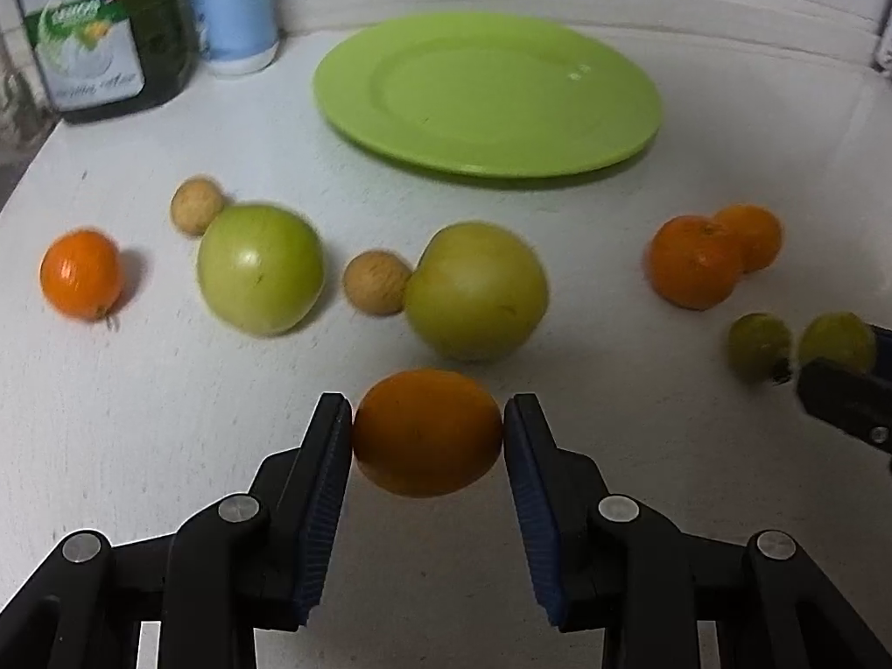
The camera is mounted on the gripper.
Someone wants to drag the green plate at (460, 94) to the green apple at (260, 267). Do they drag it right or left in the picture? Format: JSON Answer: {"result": "left"}
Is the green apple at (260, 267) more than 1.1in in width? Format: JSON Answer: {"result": true}
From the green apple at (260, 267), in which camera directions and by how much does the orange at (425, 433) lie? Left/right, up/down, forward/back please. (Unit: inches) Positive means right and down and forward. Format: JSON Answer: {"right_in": 2.3, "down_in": 1.4, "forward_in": -2.9}
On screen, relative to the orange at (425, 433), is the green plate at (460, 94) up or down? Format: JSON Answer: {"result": "up"}
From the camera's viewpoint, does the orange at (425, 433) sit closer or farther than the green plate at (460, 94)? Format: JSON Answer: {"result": "closer"}
